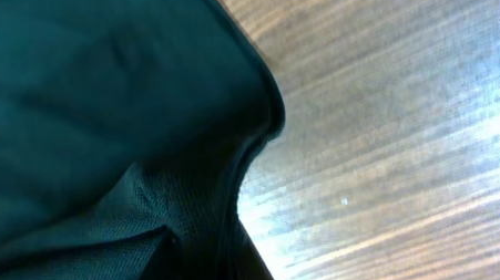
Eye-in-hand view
Relative to my fingertips, how far to the side is the black fabric at (73, 109)? A rough figure will do.
=> left: 8 centimeters
What is the depth gap between the gripper fingertips and the black fabric at (73, 109), along the approach direction only? A rough figure will do.
=> 10 centimeters
